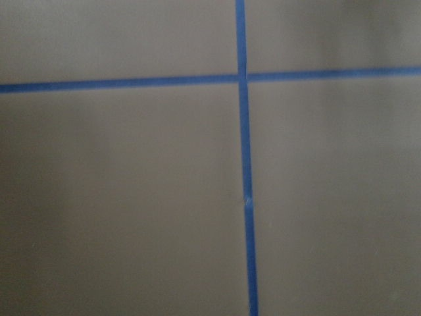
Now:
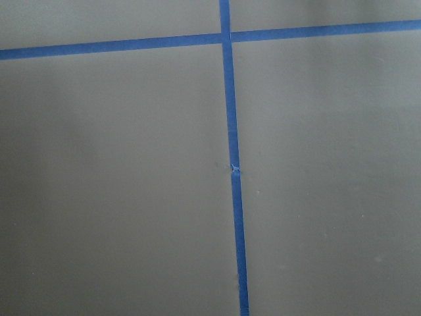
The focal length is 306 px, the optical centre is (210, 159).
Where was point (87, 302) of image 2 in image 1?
[114, 288]
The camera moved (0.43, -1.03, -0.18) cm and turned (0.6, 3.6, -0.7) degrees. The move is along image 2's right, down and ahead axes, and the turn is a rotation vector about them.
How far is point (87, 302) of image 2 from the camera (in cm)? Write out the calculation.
Match in image 1: (114, 288)
Lens distortion: small
With the camera's turn undone = (114, 288) rotated by (-0.6, -3.6, 0.7) degrees = (90, 293)
Disparity in y = 293 - 302 = -9 px, too small to triangulate
Depth ≈ 33.4 cm
